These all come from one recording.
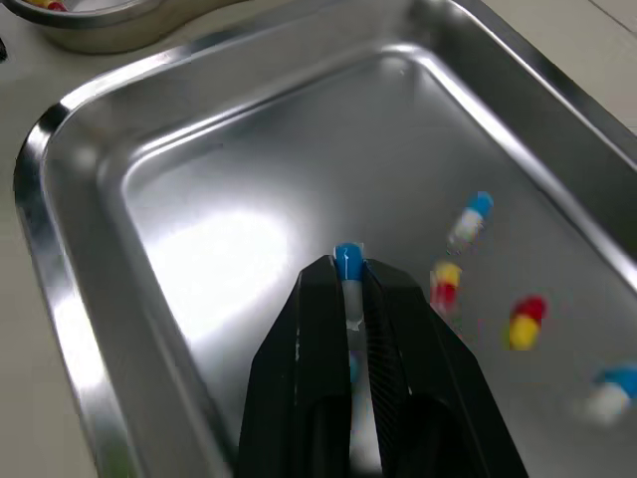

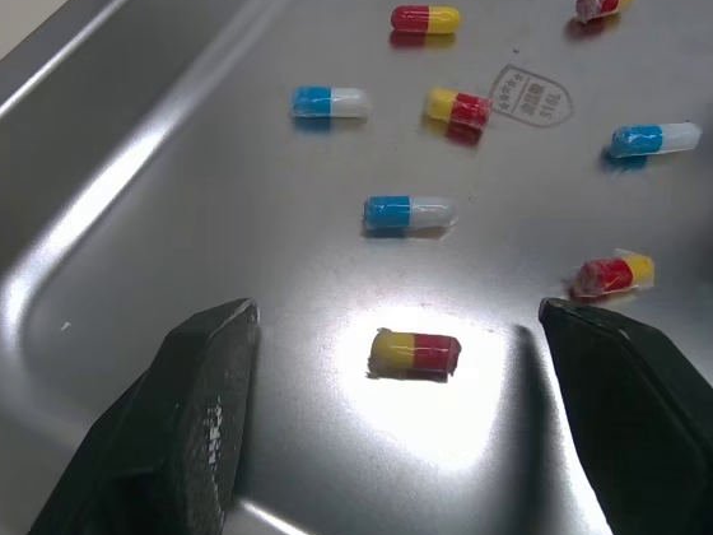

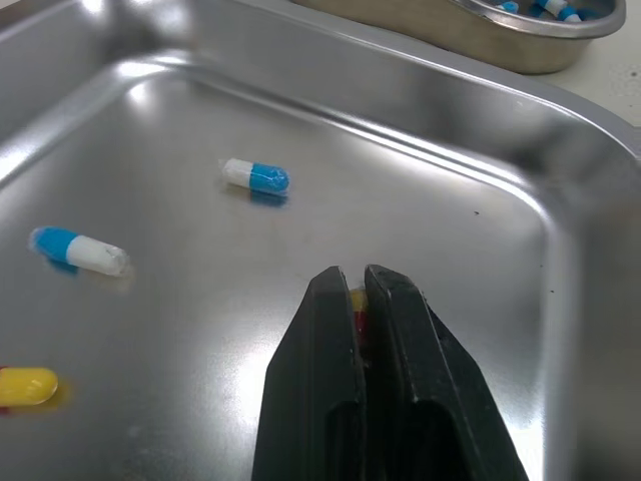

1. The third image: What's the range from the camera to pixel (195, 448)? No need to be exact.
Around 8 cm.
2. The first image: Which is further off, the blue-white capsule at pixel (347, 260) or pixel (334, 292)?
The blue-white capsule at pixel (347, 260) lies farther out.
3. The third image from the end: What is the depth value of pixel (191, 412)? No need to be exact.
13 cm, roughly.
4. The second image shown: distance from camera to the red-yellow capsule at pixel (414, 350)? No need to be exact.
10 cm or so.
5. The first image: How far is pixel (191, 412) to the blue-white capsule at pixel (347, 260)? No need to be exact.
Somewhere around 7 cm.
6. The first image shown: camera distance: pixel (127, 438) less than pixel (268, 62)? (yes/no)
Yes
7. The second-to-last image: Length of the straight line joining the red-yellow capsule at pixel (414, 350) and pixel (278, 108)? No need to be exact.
Just about 7 cm.
